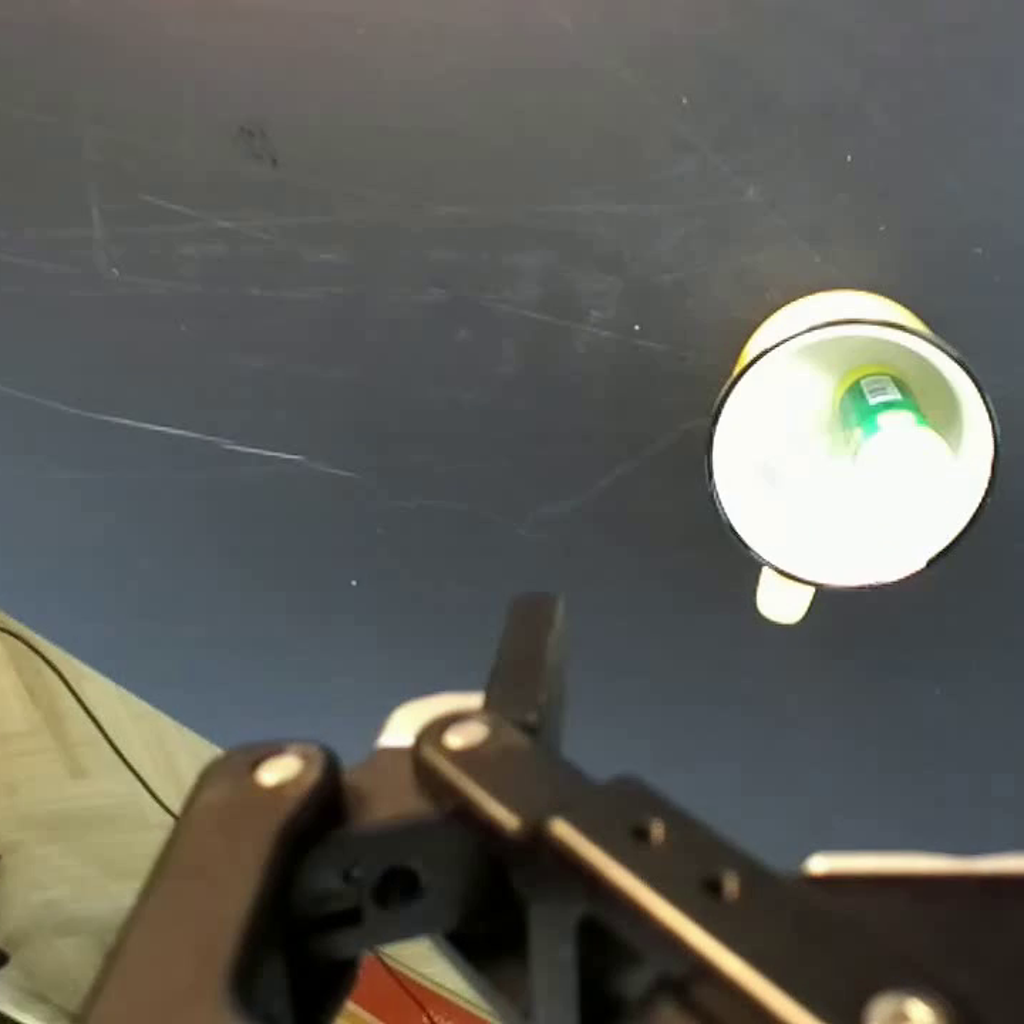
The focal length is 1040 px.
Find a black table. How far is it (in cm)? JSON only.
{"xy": [337, 343], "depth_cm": 44.4}
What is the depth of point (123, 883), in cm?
160.5
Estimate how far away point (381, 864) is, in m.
0.11
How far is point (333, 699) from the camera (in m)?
0.51
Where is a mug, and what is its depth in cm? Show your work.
Location: (751, 457)
Edge pixels: (713, 494), (979, 387)
Span in the image = sqrt((979 - 713)^2 + (494 - 387)^2) = 287 px
Actual span: about 9.3 cm
Distance from the camera = focal length * actual span / span in the image = 1040 * 9.3 / 287 = 33.7 cm
